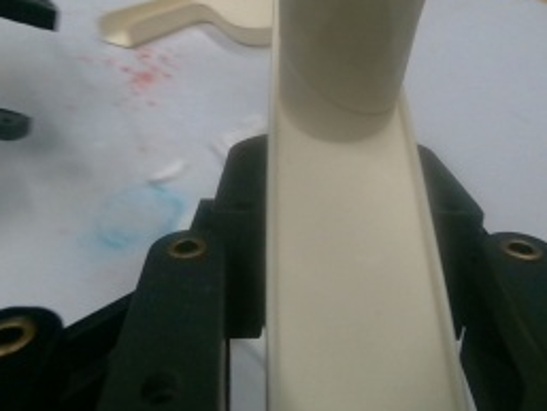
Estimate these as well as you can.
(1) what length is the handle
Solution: approximately 3.3 inches
